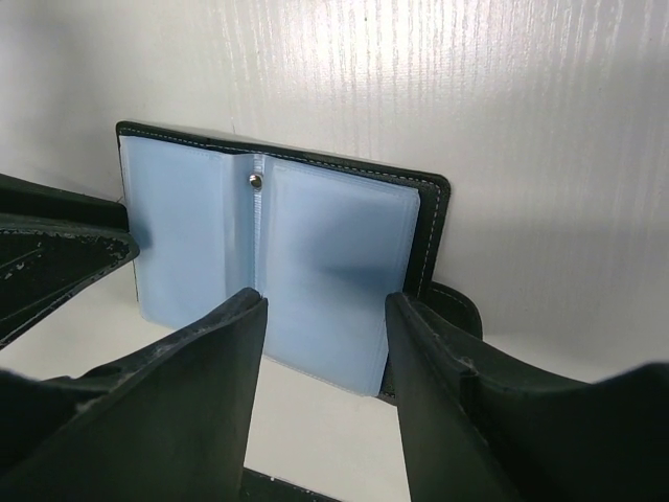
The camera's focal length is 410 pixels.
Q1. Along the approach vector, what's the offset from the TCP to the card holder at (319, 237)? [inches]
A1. approx. 1 inch

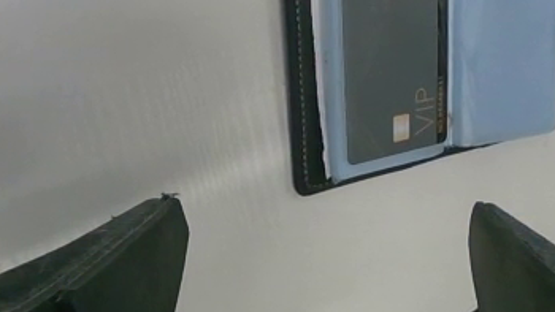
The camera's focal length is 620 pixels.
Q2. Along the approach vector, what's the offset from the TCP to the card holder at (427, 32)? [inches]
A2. approx. 5 inches

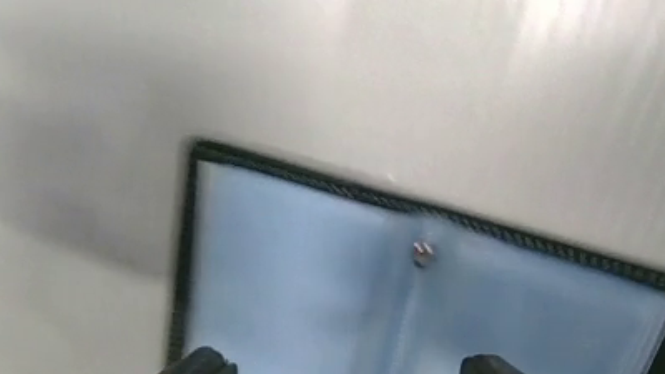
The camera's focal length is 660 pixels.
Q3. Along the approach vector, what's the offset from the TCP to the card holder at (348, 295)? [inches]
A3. approx. 2 inches

